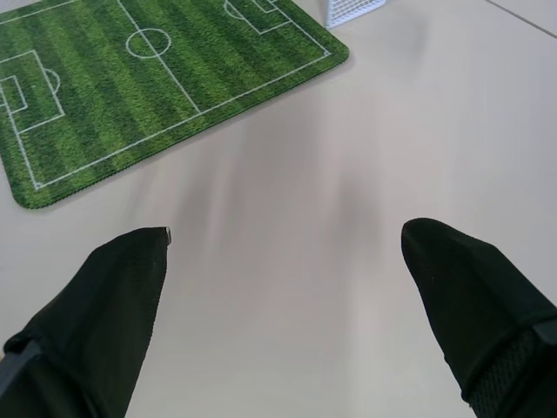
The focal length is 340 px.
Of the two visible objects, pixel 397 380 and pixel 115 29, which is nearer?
pixel 397 380

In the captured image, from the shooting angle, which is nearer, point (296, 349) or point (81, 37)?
point (296, 349)

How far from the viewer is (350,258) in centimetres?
16.6

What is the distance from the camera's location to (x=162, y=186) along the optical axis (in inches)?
7.37

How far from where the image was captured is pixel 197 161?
19.5cm

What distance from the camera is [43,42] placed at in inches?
9.88

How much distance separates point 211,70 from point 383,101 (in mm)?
116

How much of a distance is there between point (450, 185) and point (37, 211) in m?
0.219

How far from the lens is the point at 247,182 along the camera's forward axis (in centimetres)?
18.8

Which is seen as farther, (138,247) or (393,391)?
(393,391)

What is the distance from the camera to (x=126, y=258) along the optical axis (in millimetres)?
74

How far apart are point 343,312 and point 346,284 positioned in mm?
13

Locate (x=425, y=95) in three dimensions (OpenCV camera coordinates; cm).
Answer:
(9.7, -7.2, 21.8)

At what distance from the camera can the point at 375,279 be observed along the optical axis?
0.528 feet

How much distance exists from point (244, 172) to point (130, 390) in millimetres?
134

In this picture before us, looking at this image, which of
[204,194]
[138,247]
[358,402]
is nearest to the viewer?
[138,247]

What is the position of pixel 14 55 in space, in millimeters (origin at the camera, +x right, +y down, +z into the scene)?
(-185, -109, 243)

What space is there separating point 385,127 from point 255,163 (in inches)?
3.19

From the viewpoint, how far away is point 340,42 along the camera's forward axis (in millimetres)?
246

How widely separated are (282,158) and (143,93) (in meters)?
0.105

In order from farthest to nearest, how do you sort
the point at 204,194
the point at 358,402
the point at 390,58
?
the point at 390,58 > the point at 204,194 > the point at 358,402

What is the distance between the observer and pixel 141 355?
77 millimetres

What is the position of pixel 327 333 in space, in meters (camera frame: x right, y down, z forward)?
(0.024, 0.055, 0.151)
